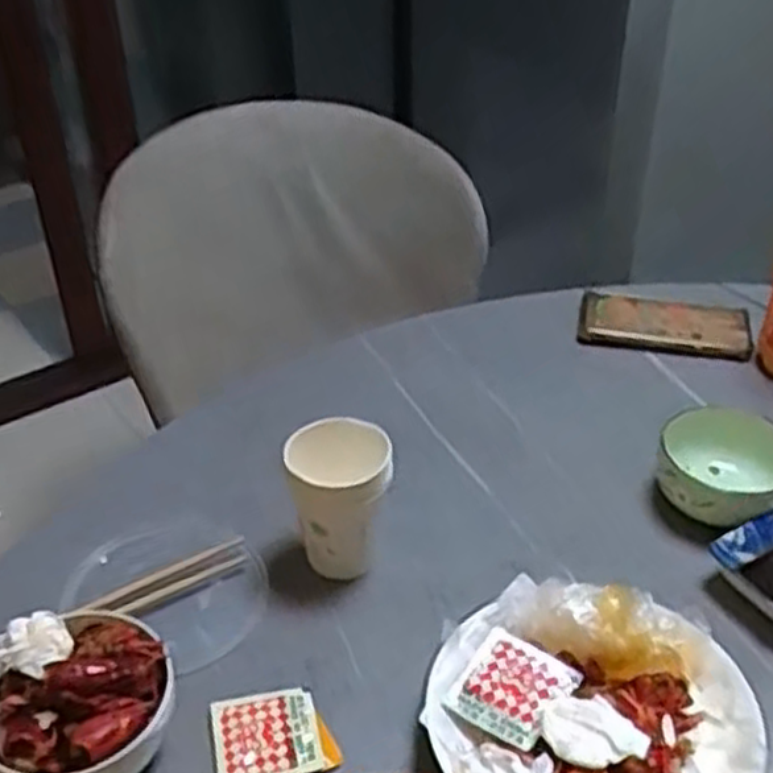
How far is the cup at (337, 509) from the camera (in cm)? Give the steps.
Edge pixels: (337, 416), (337, 582)
Physical size ≈ 12.0 cm
Size in pixels = 582 - 416 = 166 px
Focal length ≈ 990 px
Depth = focal length * physical size / size in pixels = 990 * 12.0 / 166 = 71.6 cm
